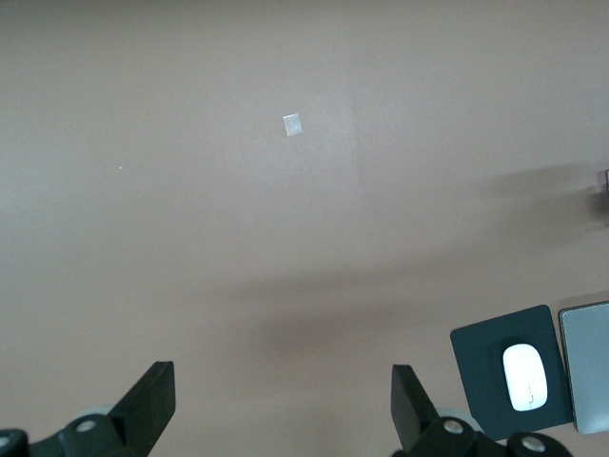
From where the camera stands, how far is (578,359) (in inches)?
22.90

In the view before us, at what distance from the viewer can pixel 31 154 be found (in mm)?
580

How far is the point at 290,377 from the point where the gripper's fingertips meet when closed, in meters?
0.479

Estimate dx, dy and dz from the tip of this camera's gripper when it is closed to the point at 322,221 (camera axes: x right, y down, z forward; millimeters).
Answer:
(33, -80, 414)

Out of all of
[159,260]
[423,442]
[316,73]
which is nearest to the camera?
[423,442]

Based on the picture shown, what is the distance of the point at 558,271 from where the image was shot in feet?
1.886

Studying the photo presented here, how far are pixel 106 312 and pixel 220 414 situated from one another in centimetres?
25.6

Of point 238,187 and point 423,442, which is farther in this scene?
point 238,187

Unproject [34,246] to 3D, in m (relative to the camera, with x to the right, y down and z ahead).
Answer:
(-0.445, 0.022, 0.597)

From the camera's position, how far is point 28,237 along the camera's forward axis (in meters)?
0.595

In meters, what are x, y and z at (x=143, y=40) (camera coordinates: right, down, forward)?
(-0.249, -0.291, 0.555)

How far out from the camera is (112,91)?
0.566 metres

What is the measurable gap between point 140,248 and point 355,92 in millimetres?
417

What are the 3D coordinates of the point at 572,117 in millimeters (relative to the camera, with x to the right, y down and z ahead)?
(398, -173, 548)

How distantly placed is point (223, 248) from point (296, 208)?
0.437 feet

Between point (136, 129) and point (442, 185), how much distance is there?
481 millimetres

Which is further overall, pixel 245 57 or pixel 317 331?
pixel 317 331

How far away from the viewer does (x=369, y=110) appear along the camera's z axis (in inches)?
21.93

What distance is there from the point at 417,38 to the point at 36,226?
0.665 metres

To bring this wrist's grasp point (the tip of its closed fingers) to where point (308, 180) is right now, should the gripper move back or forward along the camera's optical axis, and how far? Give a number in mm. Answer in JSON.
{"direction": "forward", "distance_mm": 408}

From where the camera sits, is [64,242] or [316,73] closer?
[316,73]

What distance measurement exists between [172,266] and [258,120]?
0.880 ft

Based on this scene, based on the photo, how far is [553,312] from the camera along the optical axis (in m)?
0.582

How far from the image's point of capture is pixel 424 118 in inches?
21.88

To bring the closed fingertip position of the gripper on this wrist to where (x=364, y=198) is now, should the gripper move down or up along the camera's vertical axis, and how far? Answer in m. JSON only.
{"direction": "up", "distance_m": 0.115}

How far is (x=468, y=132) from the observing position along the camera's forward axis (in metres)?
0.556

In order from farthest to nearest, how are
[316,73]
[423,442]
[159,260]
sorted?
[159,260], [316,73], [423,442]
